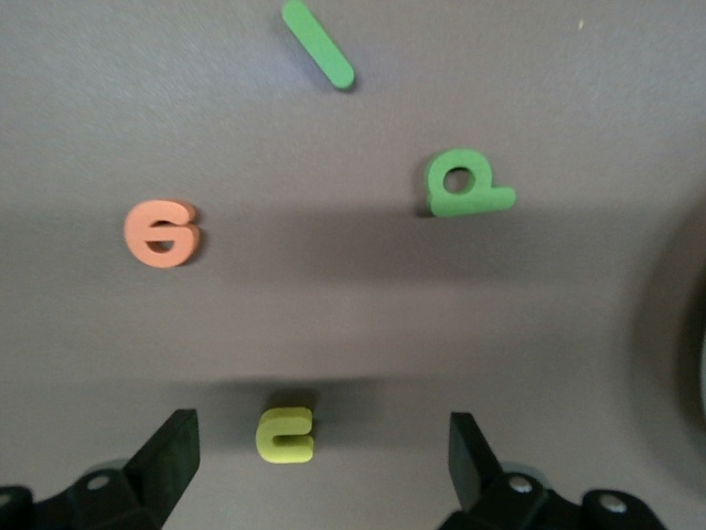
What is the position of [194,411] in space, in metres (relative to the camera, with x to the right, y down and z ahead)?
(-0.056, 0.050, 0.147)

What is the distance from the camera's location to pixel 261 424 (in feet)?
0.586

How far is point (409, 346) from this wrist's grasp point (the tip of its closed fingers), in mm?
46

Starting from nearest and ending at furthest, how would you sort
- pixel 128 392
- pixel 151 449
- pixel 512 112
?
pixel 151 449 < pixel 512 112 < pixel 128 392

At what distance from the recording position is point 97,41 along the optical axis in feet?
0.485

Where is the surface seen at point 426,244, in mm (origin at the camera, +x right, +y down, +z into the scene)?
(28, -9, 170)

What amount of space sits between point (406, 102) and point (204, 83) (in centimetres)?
7.3

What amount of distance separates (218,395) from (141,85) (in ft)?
0.413

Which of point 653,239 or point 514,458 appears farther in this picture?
point 514,458

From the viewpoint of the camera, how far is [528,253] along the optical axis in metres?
0.172

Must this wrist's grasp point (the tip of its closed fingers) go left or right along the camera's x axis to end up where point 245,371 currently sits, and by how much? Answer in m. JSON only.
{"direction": "left", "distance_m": 0.036}

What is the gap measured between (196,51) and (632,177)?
0.561 feet

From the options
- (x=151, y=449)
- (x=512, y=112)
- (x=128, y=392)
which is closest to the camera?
(x=151, y=449)

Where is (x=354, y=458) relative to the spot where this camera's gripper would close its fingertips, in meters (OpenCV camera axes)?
(0.010, 0.028, 0.030)

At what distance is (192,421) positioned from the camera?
0.473 feet

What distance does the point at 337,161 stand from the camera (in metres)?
0.161

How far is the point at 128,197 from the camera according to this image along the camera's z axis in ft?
0.529

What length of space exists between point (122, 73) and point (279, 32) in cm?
5.8

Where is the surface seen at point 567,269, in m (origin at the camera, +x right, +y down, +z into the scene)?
(0.087, 0.001, 0.175)

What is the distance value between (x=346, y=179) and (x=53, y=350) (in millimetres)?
140

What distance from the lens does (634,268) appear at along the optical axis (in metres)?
0.175

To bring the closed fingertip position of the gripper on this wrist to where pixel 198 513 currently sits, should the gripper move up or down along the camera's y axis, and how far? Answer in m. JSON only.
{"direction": "down", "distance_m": 0.056}

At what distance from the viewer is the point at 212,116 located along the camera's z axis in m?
0.155

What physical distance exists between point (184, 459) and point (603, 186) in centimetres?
18.2

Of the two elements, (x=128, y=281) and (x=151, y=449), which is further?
(x=128, y=281)

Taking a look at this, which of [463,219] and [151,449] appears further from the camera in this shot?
[463,219]

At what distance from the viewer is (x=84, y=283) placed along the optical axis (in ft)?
0.553
